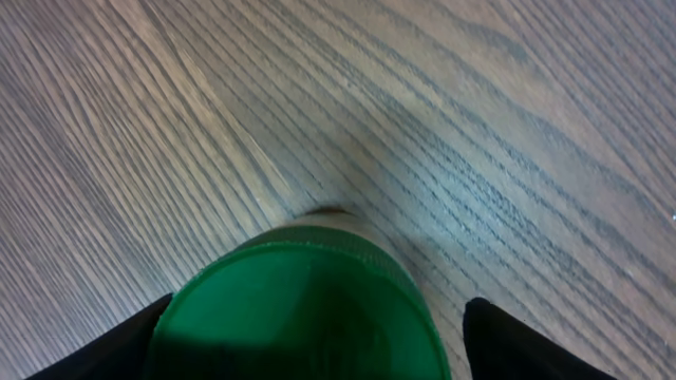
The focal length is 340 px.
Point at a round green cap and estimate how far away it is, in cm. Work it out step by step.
Location: (301, 310)
Edges: (170, 303), (423, 303)
Size in the image = 423 - 170 = 253 px
Actual size ≈ 5.2 cm
Distance = focal length * actual size / size in the image = 340 * 5.2 / 253 = 7.0 cm
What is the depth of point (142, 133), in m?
0.162
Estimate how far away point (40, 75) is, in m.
0.167
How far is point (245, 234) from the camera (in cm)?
15.7
